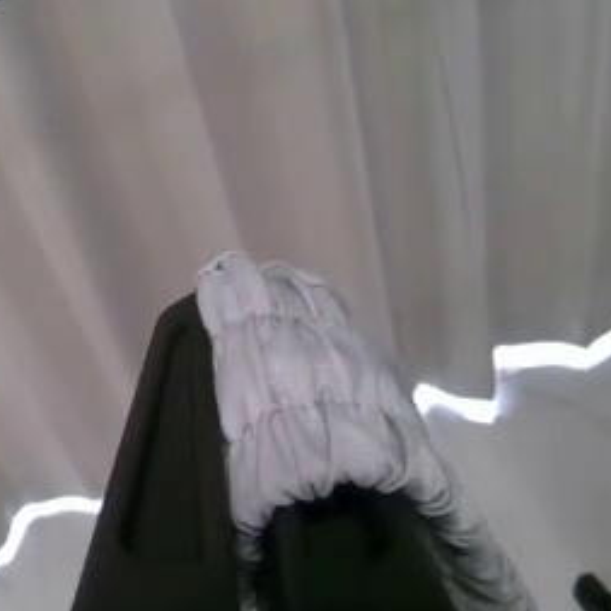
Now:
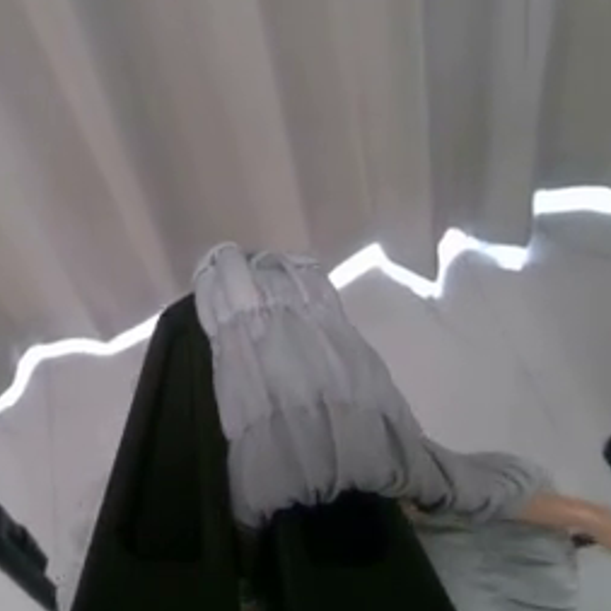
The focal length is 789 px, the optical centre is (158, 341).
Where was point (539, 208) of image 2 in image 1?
[501, 363]
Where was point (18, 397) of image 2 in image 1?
[11, 555]
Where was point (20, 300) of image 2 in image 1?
[13, 458]
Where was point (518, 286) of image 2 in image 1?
[487, 437]
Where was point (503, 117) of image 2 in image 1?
[453, 282]
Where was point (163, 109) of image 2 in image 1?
[143, 283]
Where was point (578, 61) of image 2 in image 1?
[515, 232]
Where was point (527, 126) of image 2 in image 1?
[476, 290]
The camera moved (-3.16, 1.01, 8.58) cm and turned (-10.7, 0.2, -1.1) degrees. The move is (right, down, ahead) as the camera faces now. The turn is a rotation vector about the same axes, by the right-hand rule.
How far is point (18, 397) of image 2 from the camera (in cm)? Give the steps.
In image 1: (11, 555)
Lens distortion: small
Without the rotation = (11, 555) rotated by (10.7, -0.2, 1.1) degrees = (10, 400)
Shift in x = 10 - 18 = -8 px, too small to triangulate
Depth by eye ≈ 149.8 cm
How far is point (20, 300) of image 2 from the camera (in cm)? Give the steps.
In image 1: (13, 458)
Lens distortion: small
Without the rotation = (13, 458) rotated by (10.7, -0.2, 1.1) degrees = (11, 307)
Shift in x = 11 - 20 = -9 px, too small to triangulate
Depth by eye ≈ 142.6 cm
